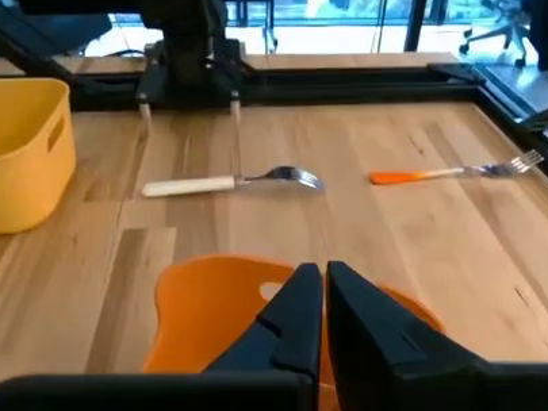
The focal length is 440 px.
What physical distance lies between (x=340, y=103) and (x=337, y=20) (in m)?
3.11

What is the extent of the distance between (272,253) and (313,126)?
0.707 ft

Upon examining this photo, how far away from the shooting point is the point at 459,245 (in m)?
0.36

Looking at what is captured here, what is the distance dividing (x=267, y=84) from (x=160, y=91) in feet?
0.45

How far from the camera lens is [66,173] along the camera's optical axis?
1.322ft

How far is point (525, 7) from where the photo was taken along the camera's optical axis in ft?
9.29

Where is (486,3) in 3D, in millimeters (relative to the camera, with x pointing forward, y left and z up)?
(3194, -1566, 1491)

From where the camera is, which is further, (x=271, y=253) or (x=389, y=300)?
(x=271, y=253)

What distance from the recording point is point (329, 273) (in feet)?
0.32

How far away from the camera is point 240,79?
55.9 cm

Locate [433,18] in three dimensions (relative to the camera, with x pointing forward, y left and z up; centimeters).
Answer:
(339.8, -124.7, 146.2)

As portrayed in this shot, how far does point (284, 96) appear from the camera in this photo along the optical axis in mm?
553

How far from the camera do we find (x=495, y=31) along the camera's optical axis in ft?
10.43

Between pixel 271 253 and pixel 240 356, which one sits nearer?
pixel 240 356

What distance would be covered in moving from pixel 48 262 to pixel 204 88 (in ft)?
0.94

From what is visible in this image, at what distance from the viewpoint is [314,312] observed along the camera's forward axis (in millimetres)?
76

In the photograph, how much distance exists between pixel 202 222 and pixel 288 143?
0.15 metres

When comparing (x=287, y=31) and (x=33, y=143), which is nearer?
(x=33, y=143)

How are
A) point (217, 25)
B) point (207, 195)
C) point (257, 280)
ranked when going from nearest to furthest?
point (257, 280) < point (207, 195) < point (217, 25)

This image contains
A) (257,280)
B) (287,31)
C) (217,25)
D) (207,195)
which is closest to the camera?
(257,280)

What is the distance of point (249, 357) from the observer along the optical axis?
0.06 meters

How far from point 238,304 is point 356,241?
0.15 meters

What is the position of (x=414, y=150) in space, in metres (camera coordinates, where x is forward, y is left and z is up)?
(0.472, -0.152, 0.059)
